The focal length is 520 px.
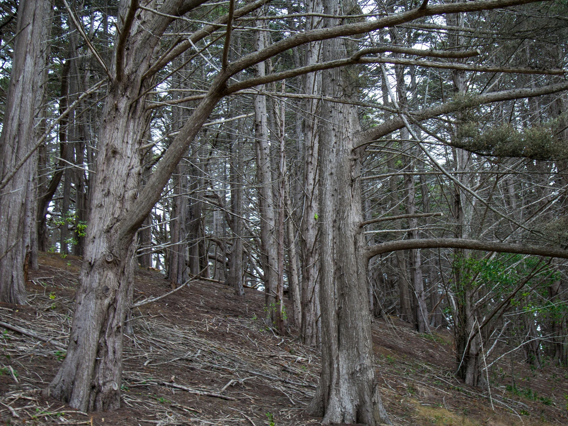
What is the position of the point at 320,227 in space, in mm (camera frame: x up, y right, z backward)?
(-191, 479, -6876)

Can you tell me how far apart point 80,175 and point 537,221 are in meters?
11.5

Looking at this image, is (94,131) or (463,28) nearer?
(463,28)

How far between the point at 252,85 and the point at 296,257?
306 inches

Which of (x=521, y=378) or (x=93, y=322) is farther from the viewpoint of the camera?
(x=521, y=378)

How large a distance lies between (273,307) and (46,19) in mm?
6297

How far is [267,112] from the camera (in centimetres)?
1464

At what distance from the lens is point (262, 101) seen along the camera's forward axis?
1069 centimetres

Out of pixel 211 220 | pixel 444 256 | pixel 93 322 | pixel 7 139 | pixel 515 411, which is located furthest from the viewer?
pixel 211 220

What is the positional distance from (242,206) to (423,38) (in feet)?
20.8

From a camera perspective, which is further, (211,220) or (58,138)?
(211,220)

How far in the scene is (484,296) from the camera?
426 inches

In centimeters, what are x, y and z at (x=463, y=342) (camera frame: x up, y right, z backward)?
(-282, 390, -1119)

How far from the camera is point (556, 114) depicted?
14.2 metres

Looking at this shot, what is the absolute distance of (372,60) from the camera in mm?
4035

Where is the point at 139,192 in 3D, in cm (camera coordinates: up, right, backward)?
(21, -143, -536)

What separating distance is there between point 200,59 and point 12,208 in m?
5.72

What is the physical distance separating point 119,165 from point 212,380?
341 centimetres

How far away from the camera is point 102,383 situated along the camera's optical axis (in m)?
4.69

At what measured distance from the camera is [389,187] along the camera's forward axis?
17.6 metres

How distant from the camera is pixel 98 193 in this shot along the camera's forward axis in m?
4.77

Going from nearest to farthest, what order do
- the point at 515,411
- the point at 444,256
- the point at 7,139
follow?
the point at 7,139 → the point at 515,411 → the point at 444,256

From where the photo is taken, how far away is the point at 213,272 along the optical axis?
2300 centimetres
